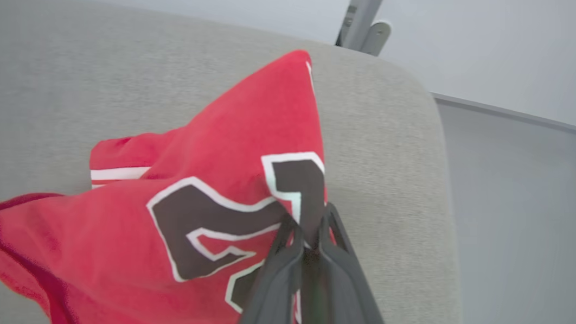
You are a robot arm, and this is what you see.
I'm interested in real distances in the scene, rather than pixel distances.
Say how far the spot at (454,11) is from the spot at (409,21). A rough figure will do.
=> Approx. 0.08 meters
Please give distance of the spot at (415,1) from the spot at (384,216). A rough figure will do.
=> Approx. 0.43 meters
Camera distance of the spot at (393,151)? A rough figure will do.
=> Approx. 0.31 meters
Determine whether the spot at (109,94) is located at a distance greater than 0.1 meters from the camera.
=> Yes
